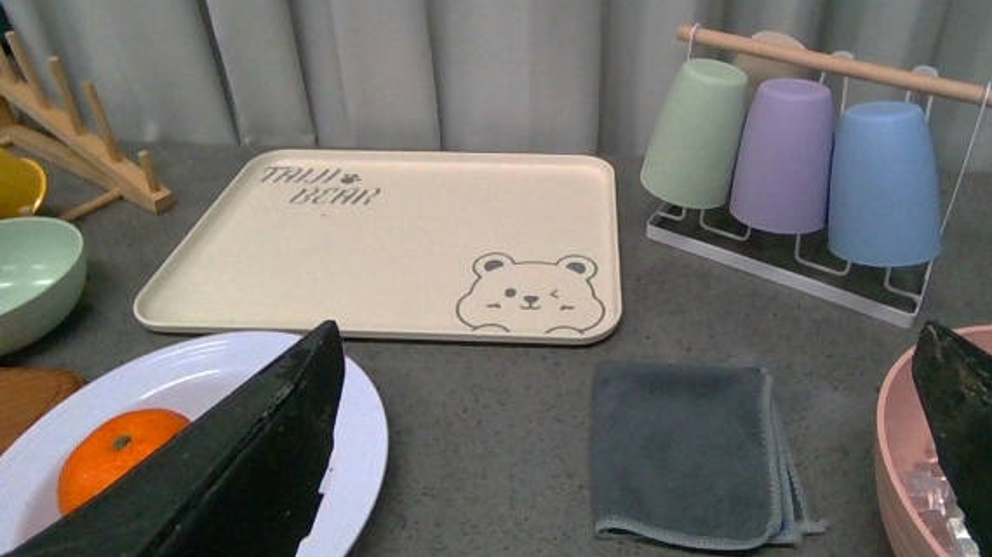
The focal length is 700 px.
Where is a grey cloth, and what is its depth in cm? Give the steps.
Position in the image: (686, 448)
Edge pixels: (589, 454), (793, 462)
Span in the image = √((793 - 589)² + (462 - 454)²) = 204 px
Physical span ≈ 12.4 cm
Distance from the camera = focal length · physical span / span in the image = 700 · 12.4 / 204 = 42.5 cm
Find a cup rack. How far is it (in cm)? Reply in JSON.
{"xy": [796, 268], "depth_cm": 59.1}
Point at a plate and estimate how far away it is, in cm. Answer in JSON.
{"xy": [359, 444], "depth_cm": 40.5}
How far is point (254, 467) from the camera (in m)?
0.08
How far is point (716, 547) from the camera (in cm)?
37.2
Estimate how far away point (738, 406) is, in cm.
45.5
